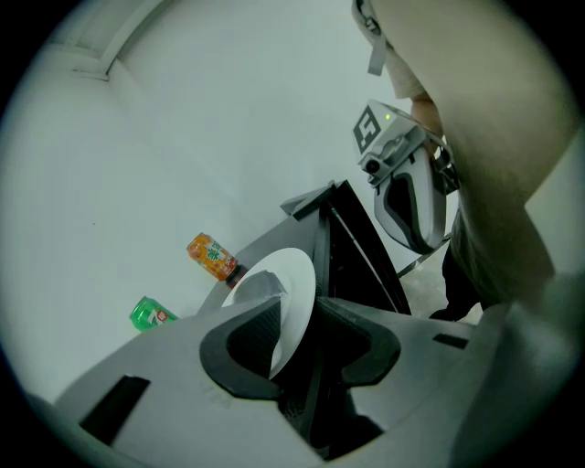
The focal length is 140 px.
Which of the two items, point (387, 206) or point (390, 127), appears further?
point (387, 206)

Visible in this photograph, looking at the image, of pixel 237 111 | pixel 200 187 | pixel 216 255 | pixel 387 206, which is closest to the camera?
pixel 387 206

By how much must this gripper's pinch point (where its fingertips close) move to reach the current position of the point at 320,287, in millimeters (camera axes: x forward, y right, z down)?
(9, 14, -4)

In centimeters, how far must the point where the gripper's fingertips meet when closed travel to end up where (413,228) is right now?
11.1

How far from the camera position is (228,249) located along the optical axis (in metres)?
0.675

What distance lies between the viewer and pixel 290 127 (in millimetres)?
493

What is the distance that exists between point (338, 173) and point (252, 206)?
42.0 cm

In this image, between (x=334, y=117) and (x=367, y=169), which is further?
(x=334, y=117)

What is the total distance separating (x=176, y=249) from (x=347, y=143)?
782 millimetres

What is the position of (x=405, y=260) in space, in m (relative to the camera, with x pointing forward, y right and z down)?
(0.853, 0.808, 0.202)

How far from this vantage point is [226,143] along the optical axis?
1.642 feet

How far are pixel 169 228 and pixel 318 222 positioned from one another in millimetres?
501

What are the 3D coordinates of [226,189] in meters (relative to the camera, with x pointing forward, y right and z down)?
(0.580, -0.319, -0.198)

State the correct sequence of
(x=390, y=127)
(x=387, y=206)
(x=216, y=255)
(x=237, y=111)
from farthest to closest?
(x=237, y=111), (x=216, y=255), (x=387, y=206), (x=390, y=127)

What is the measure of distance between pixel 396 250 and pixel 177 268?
1.149m

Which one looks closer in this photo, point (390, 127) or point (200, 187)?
point (390, 127)

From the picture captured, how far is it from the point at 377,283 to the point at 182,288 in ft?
1.969

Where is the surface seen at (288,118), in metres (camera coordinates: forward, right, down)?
(0.475, -0.030, -0.474)

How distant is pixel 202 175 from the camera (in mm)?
539

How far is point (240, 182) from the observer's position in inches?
22.64

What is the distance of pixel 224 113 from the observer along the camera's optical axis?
442mm

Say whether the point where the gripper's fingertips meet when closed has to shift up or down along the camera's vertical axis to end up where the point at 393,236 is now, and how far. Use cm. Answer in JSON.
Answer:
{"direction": "up", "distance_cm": 5.0}

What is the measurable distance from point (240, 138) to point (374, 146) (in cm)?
56.9

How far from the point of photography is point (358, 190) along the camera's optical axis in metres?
0.610

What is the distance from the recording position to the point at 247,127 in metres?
0.480

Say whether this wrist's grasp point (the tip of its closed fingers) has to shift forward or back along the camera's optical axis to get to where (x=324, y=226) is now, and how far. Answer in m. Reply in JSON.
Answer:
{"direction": "forward", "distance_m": 0.090}

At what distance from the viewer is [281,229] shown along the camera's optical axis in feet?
0.869
